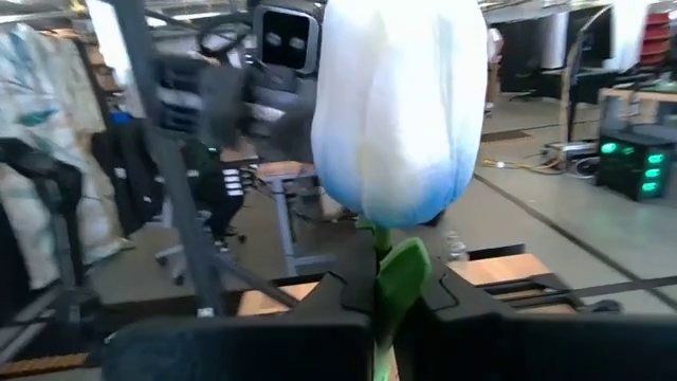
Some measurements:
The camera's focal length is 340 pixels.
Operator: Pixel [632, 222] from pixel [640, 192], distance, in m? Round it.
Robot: About 0.5 metres
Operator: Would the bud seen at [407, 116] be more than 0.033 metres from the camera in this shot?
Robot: Yes
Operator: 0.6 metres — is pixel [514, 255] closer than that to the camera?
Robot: No
